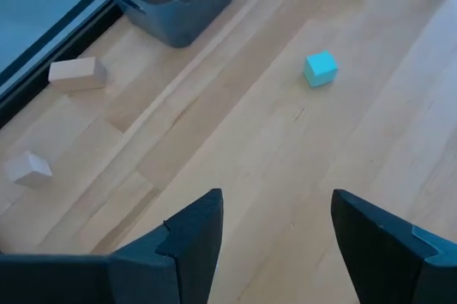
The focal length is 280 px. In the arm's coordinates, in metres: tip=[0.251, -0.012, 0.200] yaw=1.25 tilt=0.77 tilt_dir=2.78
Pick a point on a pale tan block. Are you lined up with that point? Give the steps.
Pale tan block: at (79, 74)
Going straight down, the gripper lands at: (251, 253)
Gap right in the image ≈ -0.225 m
Gap up in the image ≈ 0.218 m
Image right, in the arm's axes = (cos(yaw), sin(yaw)) = (cos(1.25), sin(1.25)) = (0.315, 0.949)
Image up, in the arm's axes = (-sin(yaw), cos(yaw)) = (-0.949, 0.315)
Move = gap right × image right + gap up × image up = -0.225 × (0.315, 0.949) + 0.218 × (-0.949, 0.315) = (-0.278, -0.145) m
Goal = tip + move = (0.251, -0.012) + (-0.278, -0.145) = (-0.027, -0.157) m
Distance to move = √((-0.278)² + (-0.145)²) = 0.314 m
Lined up (within 0.02 m)? 0.314 ≥ 0.02, so no
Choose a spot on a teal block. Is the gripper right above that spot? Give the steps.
Teal block: at (321, 65)
Going straight down, the gripper lands at: (251, 253)
Gap right in the image ≈ 0.084 m
Gap up in the image ≈ 0.217 m
Image right, in the arm's axes = (cos(yaw), sin(yaw)) = (cos(1.25), sin(1.25)) = (0.315, 0.949)
Image up, in the arm's axes = (-sin(yaw), cos(yaw)) = (-0.949, 0.315)
Move = gap right × image right + gap up × image up = 0.084 × (0.315, 0.949) + 0.217 × (-0.949, 0.315) = (-0.179, 0.148) m
Goal = tip + move = (0.251, -0.012) + (-0.179, 0.148) = (0.072, 0.136) m
Distance to move = √((-0.179)² + 0.148²) = 0.232 m
Lined up (within 0.02 m)? 0.232 ≥ 0.02, so no
